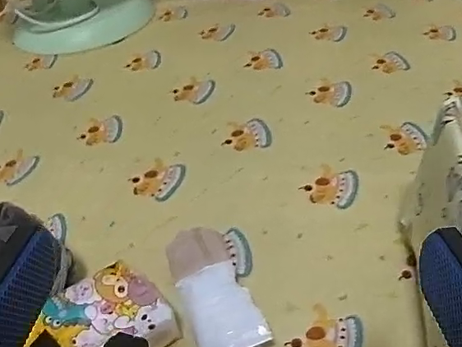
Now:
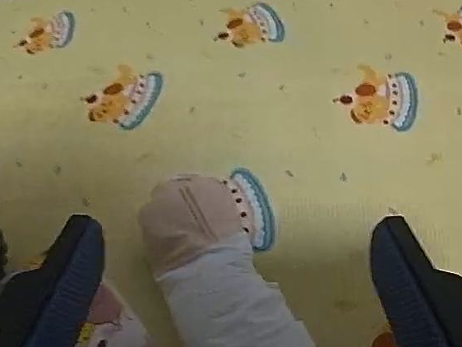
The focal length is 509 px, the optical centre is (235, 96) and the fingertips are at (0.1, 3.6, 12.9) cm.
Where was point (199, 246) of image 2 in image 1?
[203, 266]
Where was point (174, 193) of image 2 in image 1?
[190, 237]
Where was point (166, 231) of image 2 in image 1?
[183, 257]
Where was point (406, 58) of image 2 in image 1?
[355, 160]
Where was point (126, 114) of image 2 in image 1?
[159, 191]
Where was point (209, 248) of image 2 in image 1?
[209, 268]
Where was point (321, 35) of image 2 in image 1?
[297, 143]
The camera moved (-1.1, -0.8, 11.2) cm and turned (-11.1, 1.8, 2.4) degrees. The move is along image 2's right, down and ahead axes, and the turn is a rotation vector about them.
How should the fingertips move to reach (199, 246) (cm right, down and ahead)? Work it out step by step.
Match in image 1: (203, 266)
Lens distortion: small
With the camera's turn undone = (203, 266) rotated by (11.1, -1.8, -2.4) degrees = (193, 164)
Disparity in y = 164 − 246 = -82 px
Pixels from centre = 164 − 96 = 68 px
Depth = (focal length × move down − pixels from centre × move ahead) ÷ disparity = (509 × (-0.8) − 68 × 11.2) ÷ (-82) = (-407.2 − 761.6) ÷ (-82) = -1168.8 ÷ (-82) = 14.3 cm
Right of the camera ≈ -1.1 cm
Down from the camera ≈ 4.4 cm
From the fingertips = (right, down, depth) − fingertips = (-1.1, 4.4, 14.3) − (0.1, 3.6, 12.9) = (-1.2, 0.8, 1.4) cm
Would the fingertips close on that exact spot? maybe
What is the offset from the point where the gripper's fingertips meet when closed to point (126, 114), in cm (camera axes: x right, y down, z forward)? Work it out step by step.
Match in image 1: (159, 191)
Lens distortion: small
With the camera's turn undone = (159, 191) rotated by (11.1, -1.8, -2.4) degrees = (146, 95)
Disparity in x = 146 − 126 = 20 px
Pixels from centre = 146 − 235 = -89 px
Depth = (focal length × move right − pixels from centre × move ahead) ÷ disparity = (509 × (-1.1) − (-89) × 11.2) ÷ 20 = (-559.9 − (-996.8)) ÷ 20 = 436.9 ÷ 20 = 21.8 cm
Right of the camera = (x − centre x) × depth ÷ focal length = (126 − 235) × 21.8 ÷ 509 = -4.7 cm
Down from the camera = (y − centre y) × depth ÷ focal length = (114 − 96) × 21.8 ÷ 509 = 0.8 cm
From the fingertips = (right, down, depth) − fingertips = (-4.7, 0.8, 21.8) − (0.1, 3.6, 12.9) = (-4.8, -2.8, 8.9) cm
Would the fingertips close on that exact spot? no
